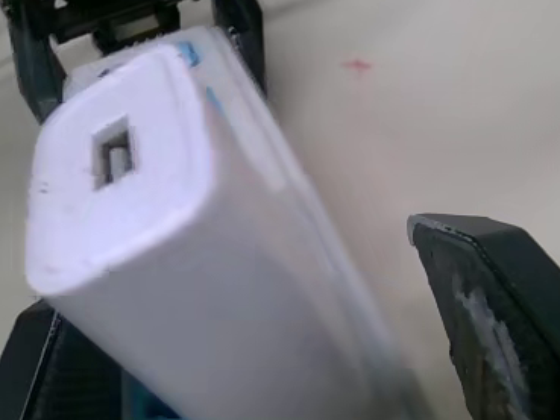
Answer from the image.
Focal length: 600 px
Question: What is the distance between the surface at x=161, y=358 and the surface at x=78, y=364, measured point to point?
Answer: 15 mm

Question: Which of these two is further from the camera: the surface at x=78, y=6, the surface at x=81, y=125?
Options: the surface at x=81, y=125 | the surface at x=78, y=6
Answer: the surface at x=78, y=6

Question: Tell me how far into the scene the surface at x=151, y=272 sits, measured from the camera.
Options: 245 mm | 99 mm | 155 mm | 63 mm
Answer: 63 mm

Question: I'd like to know the distance between the surface at x=81, y=125 and the surface at x=364, y=75.
Options: 245 mm | 158 mm | 584 mm | 378 mm
Answer: 158 mm

Question: If you measured from the camera, would the surface at x=364, y=75 or the surface at x=152, y=56 be closer?
Options: the surface at x=364, y=75 | the surface at x=152, y=56
Answer: the surface at x=152, y=56

Question: What is the distance between the camera and the surface at x=161, y=358?
Options: 100 mm | 65 mm
Answer: 65 mm

Question: I want to know how far the surface at x=78, y=6 is from the surface at x=152, y=56.
Options: 96 mm | 229 mm | 148 mm
Answer: 148 mm

Question: What's the depth of the surface at x=78, y=364 in this frame?
Options: 159 mm | 73 mm
Answer: 73 mm

